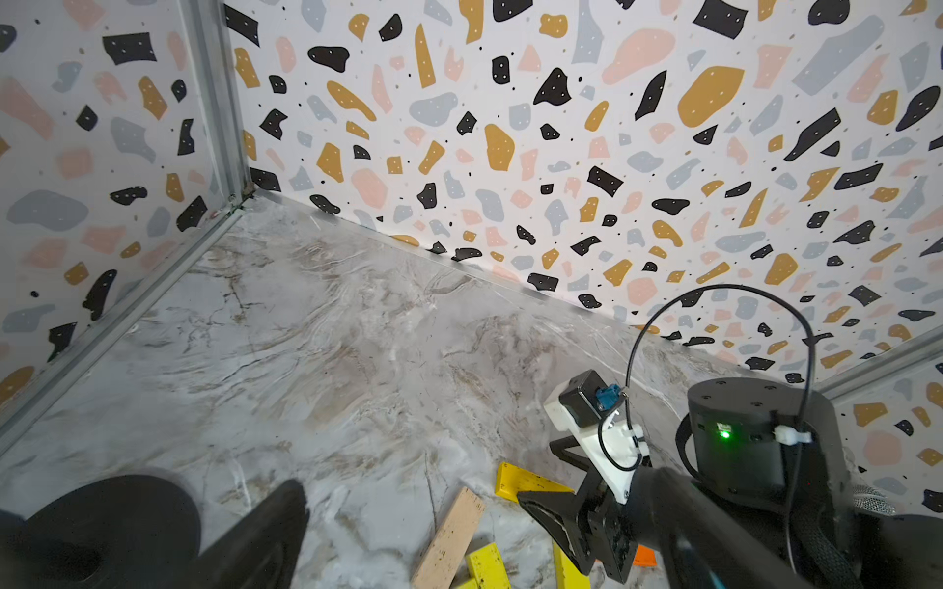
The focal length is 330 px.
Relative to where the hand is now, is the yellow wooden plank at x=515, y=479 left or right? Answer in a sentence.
Compared with the jaws, the yellow wooden plank at x=515, y=479 is off to the right.
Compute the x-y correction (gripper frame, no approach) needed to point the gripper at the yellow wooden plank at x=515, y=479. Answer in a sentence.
The sideways and vertical offset from the gripper's axis to the yellow wooden plank at x=515, y=479 is 2.2 inches right and 9.3 inches down.
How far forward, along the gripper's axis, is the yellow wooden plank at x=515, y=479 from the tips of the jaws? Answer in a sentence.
The gripper's remaining advance to be level with the yellow wooden plank at x=515, y=479 is 7.1 inches.
